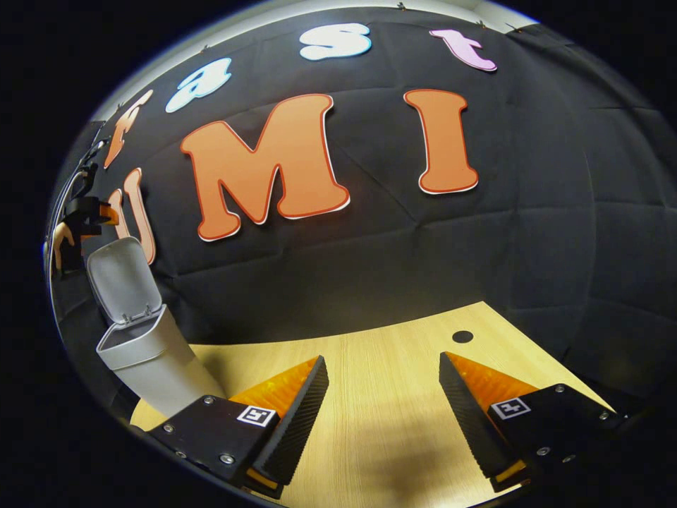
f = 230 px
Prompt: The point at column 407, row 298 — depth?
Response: 63.7 cm

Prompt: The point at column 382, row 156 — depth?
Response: 49.8 cm

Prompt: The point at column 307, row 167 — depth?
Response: 50.0 cm

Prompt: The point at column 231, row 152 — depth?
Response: 47.4 cm

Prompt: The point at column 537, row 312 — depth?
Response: 61.0 cm

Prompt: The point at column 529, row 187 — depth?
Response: 49.4 cm

